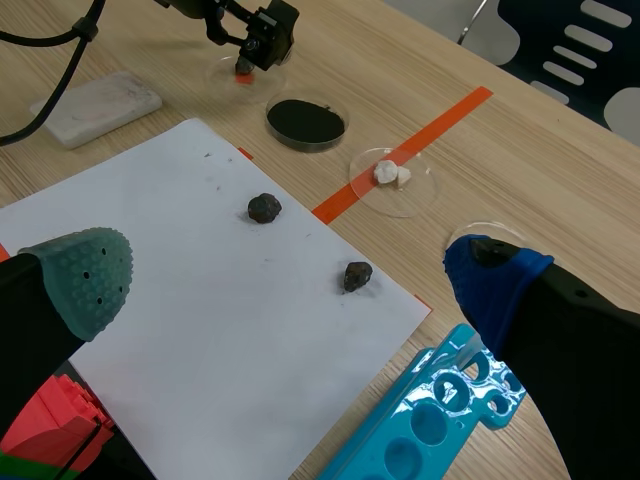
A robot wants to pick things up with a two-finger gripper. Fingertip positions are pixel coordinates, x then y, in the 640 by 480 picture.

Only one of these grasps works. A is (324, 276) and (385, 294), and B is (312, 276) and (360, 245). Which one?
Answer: A

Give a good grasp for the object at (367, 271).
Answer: [[331, 270], [379, 290]]

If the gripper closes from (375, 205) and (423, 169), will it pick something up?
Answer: No

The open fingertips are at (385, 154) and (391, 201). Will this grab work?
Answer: Yes

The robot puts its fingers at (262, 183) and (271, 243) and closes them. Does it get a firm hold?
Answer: Yes

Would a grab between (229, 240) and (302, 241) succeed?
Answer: No

